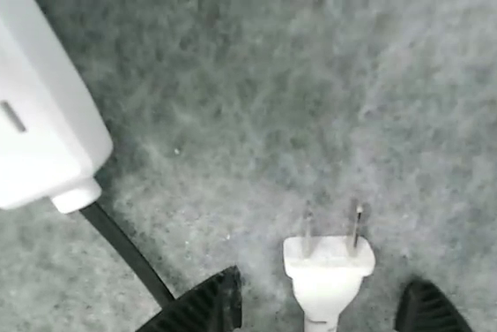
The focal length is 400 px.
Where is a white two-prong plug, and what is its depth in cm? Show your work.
Position in the image: (327, 268)
Opposite edges: (294, 293), (371, 273)
Size in pixels = √((371 - 294)² + (293 - 273)²) = 80 px
Actual size ≈ 2.4 cm
Distance from the camera = focal length · actual size / size in pixels = 400 · 2.4 / 80 = 12.0 cm
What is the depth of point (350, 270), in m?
0.122
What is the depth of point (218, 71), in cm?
10.3
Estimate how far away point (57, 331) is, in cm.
13.8
